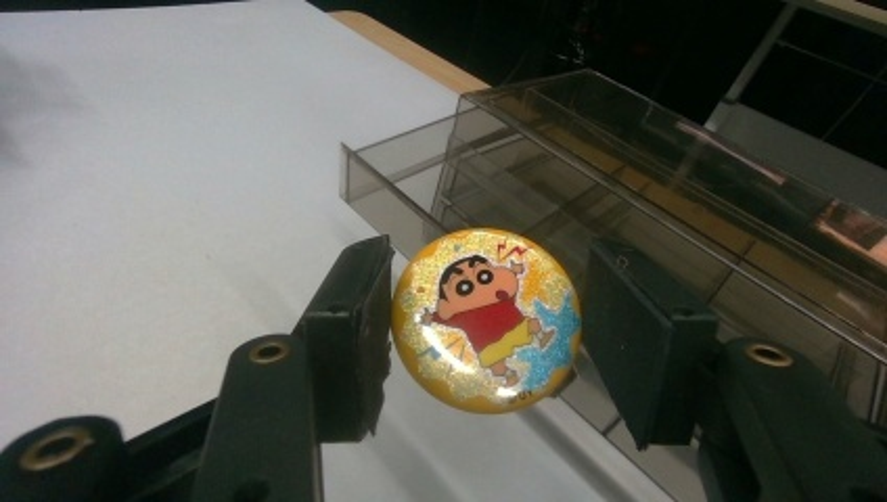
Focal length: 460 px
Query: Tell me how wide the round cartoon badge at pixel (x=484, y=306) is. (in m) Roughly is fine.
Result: 0.04 metres.
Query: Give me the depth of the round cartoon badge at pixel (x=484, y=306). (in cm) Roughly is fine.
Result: 9 centimetres.
